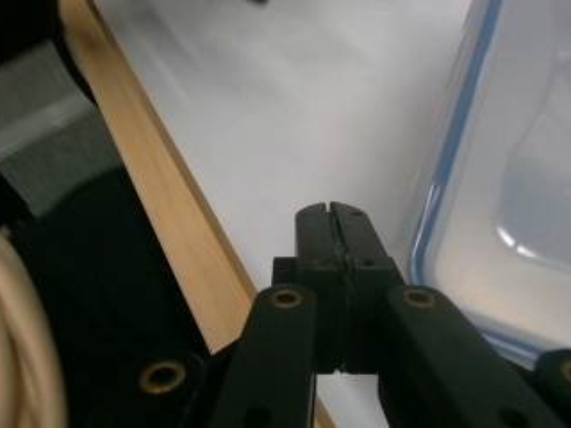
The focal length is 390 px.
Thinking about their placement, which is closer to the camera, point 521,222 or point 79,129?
point 521,222

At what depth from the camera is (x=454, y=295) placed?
0.537ft

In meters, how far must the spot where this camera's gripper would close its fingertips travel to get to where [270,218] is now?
0.085

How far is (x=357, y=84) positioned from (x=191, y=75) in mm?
104

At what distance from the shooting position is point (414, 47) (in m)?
0.232

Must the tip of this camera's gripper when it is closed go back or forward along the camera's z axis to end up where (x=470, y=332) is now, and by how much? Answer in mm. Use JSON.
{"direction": "back", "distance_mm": 50}

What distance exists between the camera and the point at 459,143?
195mm

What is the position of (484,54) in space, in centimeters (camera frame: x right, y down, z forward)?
(11.1, -8.9, 21.3)

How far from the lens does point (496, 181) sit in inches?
7.26

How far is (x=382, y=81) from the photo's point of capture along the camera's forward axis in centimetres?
22.4

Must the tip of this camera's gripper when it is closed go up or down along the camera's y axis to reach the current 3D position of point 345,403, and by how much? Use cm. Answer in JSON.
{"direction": "down", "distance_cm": 6.8}

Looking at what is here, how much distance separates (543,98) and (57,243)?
1.199ft

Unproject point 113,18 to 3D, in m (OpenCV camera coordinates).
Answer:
(-0.126, -0.143, 0.285)

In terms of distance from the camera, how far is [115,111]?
0.261 meters

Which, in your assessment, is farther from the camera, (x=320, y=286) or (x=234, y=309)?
(x=234, y=309)

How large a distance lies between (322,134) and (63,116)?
1.302 m

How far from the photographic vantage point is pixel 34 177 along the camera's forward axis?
116.5cm

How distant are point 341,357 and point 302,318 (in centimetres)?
2.0

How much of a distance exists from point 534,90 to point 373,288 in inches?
7.28

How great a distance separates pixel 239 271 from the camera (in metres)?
0.192

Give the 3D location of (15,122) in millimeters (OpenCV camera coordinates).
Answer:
(-876, -298, 1269)

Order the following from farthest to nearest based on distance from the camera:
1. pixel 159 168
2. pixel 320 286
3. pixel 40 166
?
pixel 40 166 > pixel 159 168 > pixel 320 286

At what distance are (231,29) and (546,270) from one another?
23.2 cm

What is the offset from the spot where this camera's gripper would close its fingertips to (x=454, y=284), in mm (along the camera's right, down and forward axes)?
(62, 22, 54)

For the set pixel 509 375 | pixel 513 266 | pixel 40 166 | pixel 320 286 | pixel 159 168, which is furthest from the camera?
pixel 40 166

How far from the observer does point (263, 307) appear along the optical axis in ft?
0.234

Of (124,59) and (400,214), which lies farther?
(124,59)
